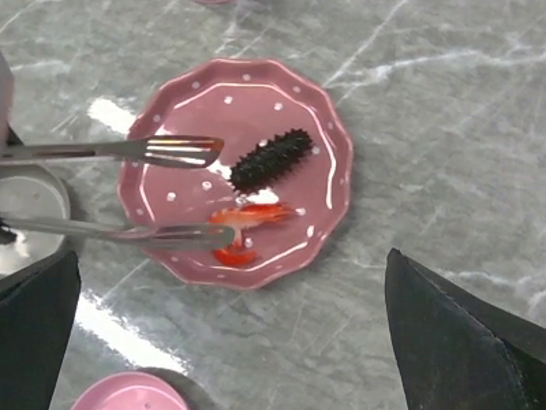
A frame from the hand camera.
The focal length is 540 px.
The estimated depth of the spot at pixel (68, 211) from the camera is 18.1 inches.
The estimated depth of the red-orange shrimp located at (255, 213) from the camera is 16.9 inches.
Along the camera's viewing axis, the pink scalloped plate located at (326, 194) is 17.1 inches out.
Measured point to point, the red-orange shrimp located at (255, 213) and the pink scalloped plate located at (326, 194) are 2.3 inches apart.
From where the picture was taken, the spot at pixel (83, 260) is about 18.3 inches away.
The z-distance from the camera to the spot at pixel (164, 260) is 17.0 inches.
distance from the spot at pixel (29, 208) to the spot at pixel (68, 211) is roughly 1.8 inches
